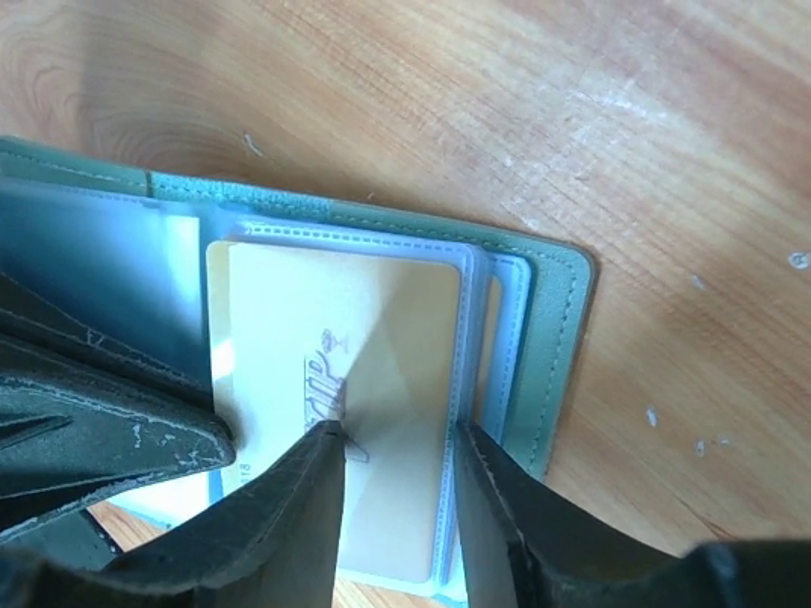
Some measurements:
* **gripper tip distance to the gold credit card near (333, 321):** 2.9 cm
